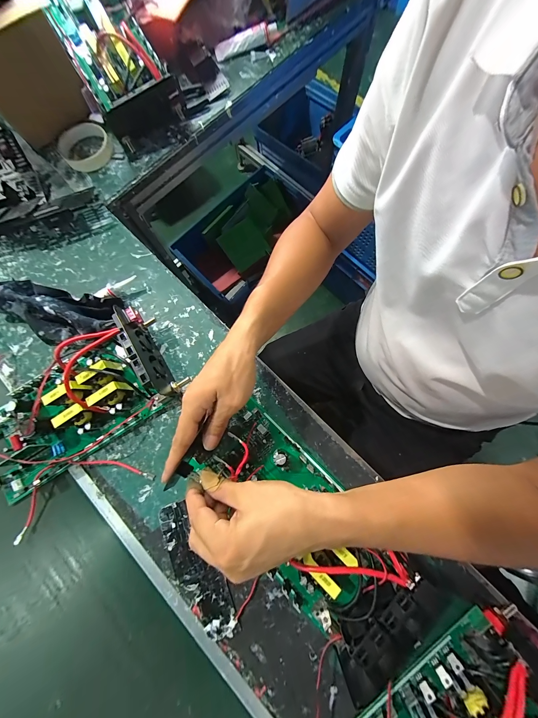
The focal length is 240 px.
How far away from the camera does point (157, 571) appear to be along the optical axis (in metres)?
0.30

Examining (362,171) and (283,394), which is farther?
(283,394)

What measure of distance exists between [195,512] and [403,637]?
237 mm

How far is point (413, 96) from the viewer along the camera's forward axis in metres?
0.18

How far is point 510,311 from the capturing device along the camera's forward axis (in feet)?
0.63

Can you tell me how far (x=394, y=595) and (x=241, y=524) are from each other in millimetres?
192

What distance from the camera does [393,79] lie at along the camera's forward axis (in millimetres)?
194

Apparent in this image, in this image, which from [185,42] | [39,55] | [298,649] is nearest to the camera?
[298,649]

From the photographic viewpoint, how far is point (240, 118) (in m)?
0.48

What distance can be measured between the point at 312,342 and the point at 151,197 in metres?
0.43

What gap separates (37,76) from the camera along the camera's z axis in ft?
1.15

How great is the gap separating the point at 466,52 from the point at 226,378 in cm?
28.8

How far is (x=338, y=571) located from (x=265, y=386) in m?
0.21

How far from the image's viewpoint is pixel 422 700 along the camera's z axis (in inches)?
10.27

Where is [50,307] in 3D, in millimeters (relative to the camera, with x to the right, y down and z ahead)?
(-277, -65, 310)

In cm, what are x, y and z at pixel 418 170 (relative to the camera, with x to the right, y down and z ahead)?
(12.4, -15.6, 20.0)

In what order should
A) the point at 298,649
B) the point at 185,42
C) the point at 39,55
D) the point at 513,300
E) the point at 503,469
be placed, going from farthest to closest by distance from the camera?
the point at 185,42
the point at 39,55
the point at 298,649
the point at 503,469
the point at 513,300

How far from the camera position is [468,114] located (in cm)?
16.4

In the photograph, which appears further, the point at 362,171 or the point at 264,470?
the point at 264,470

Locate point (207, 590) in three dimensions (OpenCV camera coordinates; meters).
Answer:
(-0.074, 0.278, 0.294)

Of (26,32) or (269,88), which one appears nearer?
(26,32)

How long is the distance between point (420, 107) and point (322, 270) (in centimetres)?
18.6

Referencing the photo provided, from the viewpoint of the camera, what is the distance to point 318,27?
0.47 metres
